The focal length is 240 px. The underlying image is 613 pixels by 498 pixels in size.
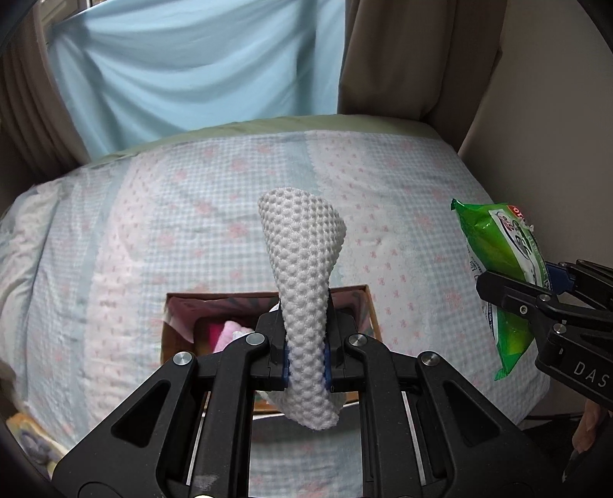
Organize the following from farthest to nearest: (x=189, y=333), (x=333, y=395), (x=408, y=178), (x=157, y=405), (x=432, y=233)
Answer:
(x=408, y=178)
(x=432, y=233)
(x=189, y=333)
(x=333, y=395)
(x=157, y=405)

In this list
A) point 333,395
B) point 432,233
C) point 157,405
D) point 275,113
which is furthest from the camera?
point 275,113

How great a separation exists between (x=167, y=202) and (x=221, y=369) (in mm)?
598

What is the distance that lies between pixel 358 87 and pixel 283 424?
0.959 m

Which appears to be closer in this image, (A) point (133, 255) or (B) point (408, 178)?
(A) point (133, 255)

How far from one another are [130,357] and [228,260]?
0.307 m

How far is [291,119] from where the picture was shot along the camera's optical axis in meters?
0.719

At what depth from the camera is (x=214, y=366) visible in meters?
0.072

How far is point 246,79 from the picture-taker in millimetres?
747

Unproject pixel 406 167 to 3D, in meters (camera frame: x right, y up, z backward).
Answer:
(0.292, 0.234, -0.617)

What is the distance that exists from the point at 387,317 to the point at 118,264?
2.029 feet

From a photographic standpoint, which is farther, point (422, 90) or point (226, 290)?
point (422, 90)

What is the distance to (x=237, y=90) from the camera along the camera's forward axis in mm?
783

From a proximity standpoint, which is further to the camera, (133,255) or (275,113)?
(275,113)

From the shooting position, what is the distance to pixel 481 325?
0.399m

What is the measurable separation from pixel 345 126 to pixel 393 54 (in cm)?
31.6

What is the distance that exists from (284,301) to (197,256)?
1.435ft

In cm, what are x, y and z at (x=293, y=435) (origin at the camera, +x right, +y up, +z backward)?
(-2.1, -31.6, -31.0)

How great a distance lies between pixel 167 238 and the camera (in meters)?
0.484

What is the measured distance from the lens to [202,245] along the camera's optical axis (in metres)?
0.482

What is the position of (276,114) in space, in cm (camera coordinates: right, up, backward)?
(-13.5, 59.6, -93.1)

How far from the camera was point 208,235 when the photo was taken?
1.620ft

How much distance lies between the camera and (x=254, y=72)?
0.730 meters
